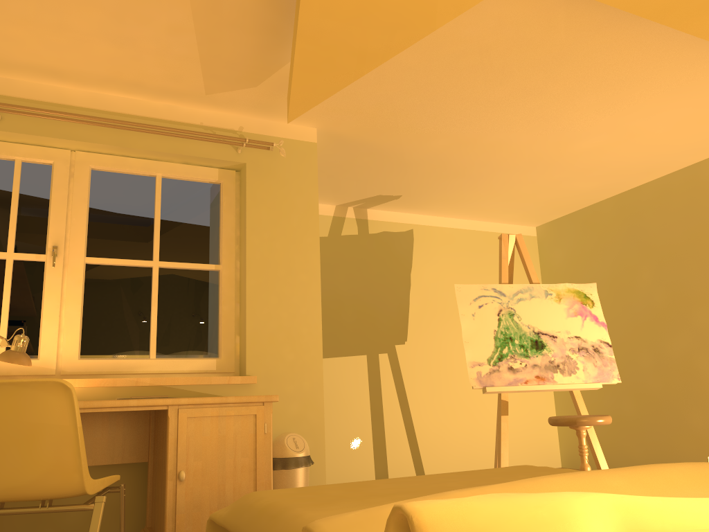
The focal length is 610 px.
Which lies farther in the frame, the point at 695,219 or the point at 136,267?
the point at 695,219

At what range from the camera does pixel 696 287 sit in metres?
4.73

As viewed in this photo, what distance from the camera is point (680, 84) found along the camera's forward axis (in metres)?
3.56

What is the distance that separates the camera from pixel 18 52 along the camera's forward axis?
118 inches

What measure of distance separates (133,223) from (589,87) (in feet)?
8.96

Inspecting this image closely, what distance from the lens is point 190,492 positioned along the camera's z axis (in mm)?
2518

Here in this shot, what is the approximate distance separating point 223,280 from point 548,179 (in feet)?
9.37

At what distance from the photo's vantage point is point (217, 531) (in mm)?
1833

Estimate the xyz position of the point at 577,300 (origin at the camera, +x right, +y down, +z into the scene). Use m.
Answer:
(1.55, 0.24, 4.29)

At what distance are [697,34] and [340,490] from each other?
238cm

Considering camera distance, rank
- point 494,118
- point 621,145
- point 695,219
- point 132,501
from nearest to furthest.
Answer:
point 132,501 → point 494,118 → point 621,145 → point 695,219

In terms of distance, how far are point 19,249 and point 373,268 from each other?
9.81ft

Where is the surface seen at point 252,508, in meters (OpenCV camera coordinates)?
(-0.27, 0.65, 1.65)

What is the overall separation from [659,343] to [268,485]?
3702 mm

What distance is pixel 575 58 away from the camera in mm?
3241

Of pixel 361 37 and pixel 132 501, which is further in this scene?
pixel 132 501

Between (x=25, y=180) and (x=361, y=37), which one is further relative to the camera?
(x=25, y=180)

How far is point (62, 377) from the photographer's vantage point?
3.15 meters

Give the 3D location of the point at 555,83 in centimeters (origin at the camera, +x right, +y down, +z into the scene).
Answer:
(114, -104, 349)

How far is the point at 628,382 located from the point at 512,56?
3.30 metres

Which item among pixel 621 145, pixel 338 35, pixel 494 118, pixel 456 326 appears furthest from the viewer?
pixel 456 326

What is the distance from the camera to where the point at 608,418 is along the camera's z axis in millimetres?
3414

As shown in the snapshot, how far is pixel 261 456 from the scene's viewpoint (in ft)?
8.73
